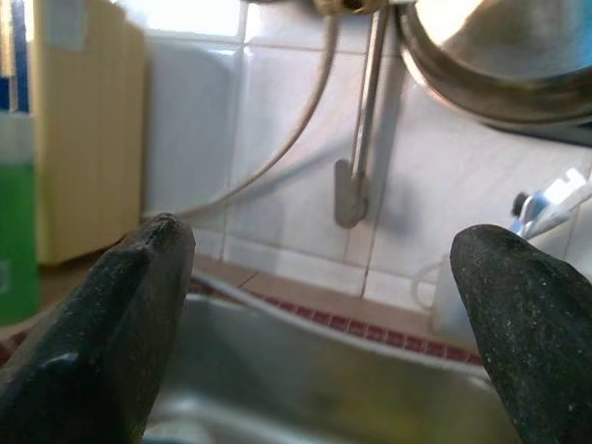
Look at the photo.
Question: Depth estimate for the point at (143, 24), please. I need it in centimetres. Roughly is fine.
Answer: 50 cm

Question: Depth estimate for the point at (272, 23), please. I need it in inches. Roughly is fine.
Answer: 18 in

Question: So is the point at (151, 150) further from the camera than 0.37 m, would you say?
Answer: yes

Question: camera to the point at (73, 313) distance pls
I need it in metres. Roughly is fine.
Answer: 0.06 m

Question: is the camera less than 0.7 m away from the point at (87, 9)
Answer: yes

